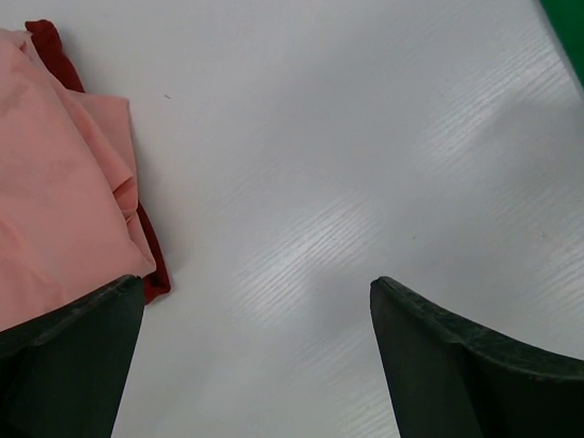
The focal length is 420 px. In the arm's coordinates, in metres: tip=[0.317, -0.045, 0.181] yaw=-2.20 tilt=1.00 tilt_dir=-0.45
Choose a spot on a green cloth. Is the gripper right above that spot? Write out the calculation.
Green cloth: at (574, 0)
Going straight down, the gripper lands at: (325, 277)
Offset right in the picture ≈ 0.169 m
Offset up in the picture ≈ 0.180 m
Picture right, in the arm's axes = (cos(yaw), sin(yaw)) = (cos(-2.20), sin(-2.20)) = (-0.589, -0.808)
Picture up, in the arm's axes = (-sin(yaw), cos(yaw)) = (0.808, -0.589)
Move = offset right * picture right + offset up * picture up = 0.169 * (-0.589, -0.808) + 0.180 * (0.808, -0.589) = (0.046, -0.243) m
Target = tip + move = (0.317, -0.045) + (0.046, -0.243) = (0.363, -0.288) m
Length of the move = sqrt(0.046^2 + (-0.243)^2) = 0.247 m
Lined up (within 0.02 m)? 0.247 >= 0.02, so no
